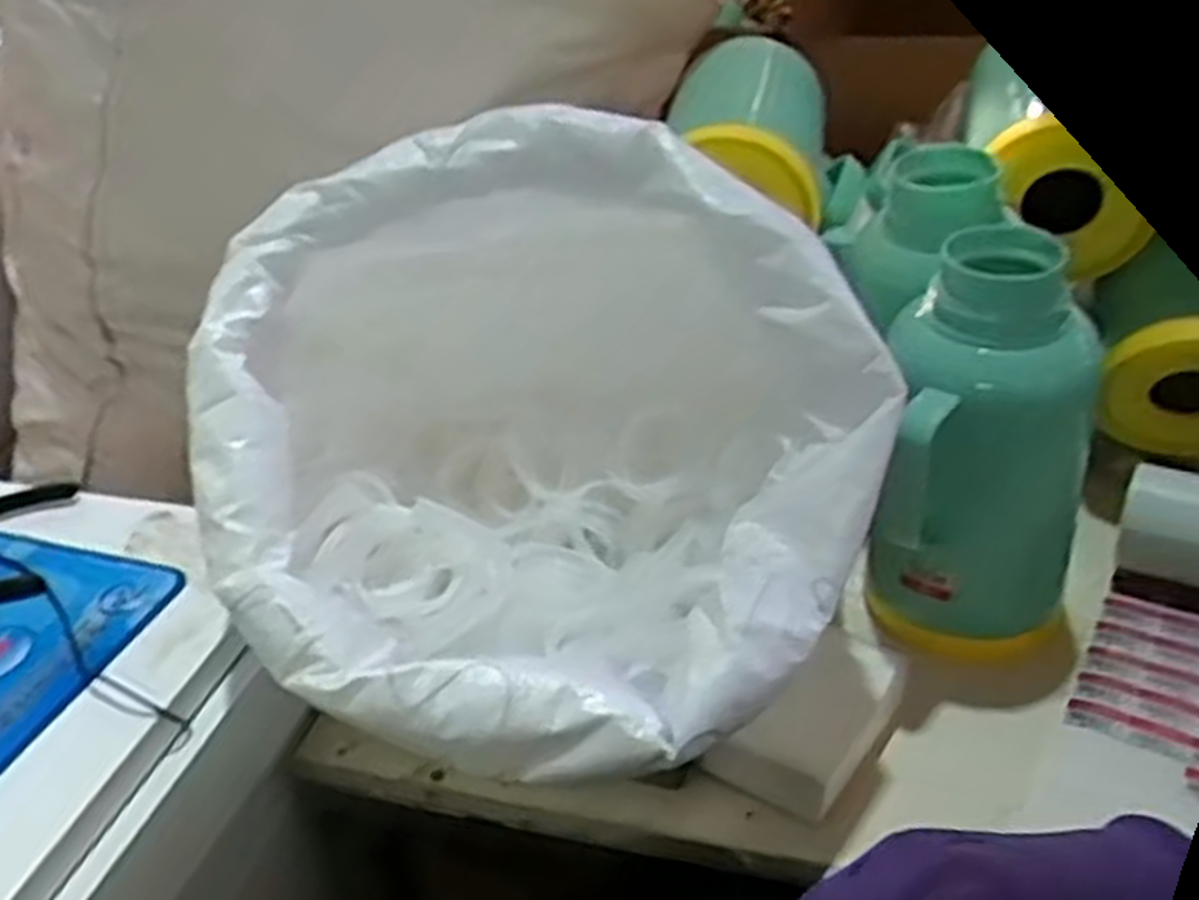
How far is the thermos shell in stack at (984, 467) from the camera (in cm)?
75.2
